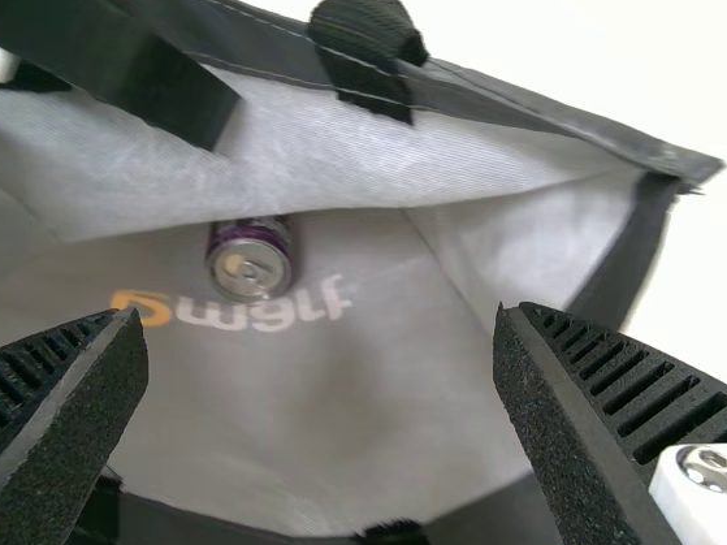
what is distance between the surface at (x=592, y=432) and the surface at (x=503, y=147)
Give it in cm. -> 11.0 centimetres
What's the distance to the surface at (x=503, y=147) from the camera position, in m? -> 0.163 metres
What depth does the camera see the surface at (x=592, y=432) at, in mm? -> 74 millimetres
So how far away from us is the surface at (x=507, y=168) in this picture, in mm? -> 167 millimetres
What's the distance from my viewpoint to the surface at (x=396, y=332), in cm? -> 29.6 centimetres
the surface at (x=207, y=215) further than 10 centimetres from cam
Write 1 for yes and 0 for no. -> 1
